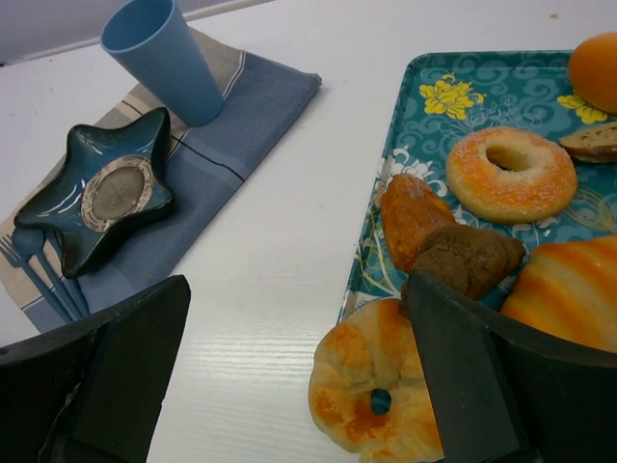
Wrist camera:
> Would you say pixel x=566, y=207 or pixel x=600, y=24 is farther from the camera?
That would be pixel x=600, y=24.
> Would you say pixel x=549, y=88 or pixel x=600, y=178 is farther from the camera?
That would be pixel x=549, y=88.
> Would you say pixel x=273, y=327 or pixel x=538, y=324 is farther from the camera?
That would be pixel x=273, y=327.
